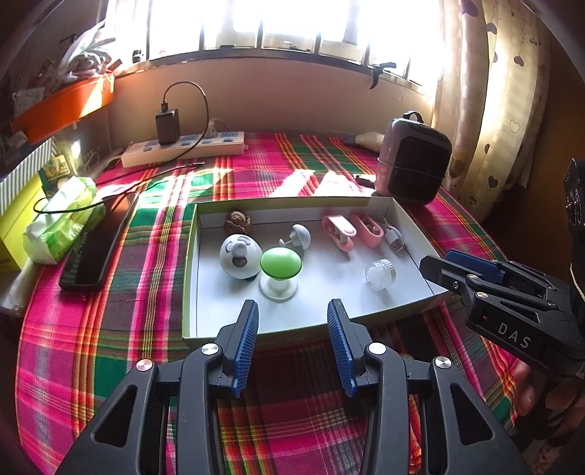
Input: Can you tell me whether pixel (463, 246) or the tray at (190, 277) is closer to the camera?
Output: the tray at (190, 277)
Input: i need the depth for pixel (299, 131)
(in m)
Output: 0.527 meters
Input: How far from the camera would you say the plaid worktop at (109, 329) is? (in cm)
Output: 14.1 centimeters
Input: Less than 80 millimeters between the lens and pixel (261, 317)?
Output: no
